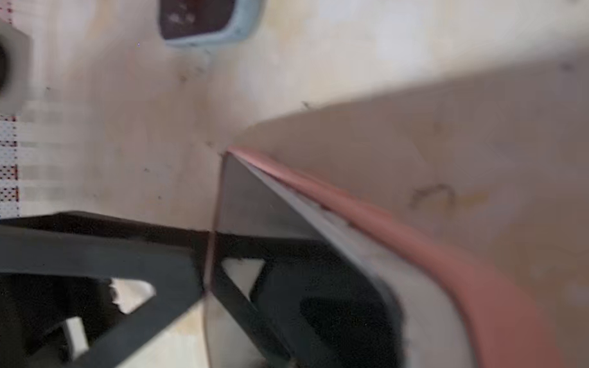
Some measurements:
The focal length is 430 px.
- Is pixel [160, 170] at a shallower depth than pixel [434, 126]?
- nope
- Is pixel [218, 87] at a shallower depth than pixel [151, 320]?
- nope
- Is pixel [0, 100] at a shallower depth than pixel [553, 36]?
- nope
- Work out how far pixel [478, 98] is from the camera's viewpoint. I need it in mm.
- The camera is 107 mm from pixel [478, 98].
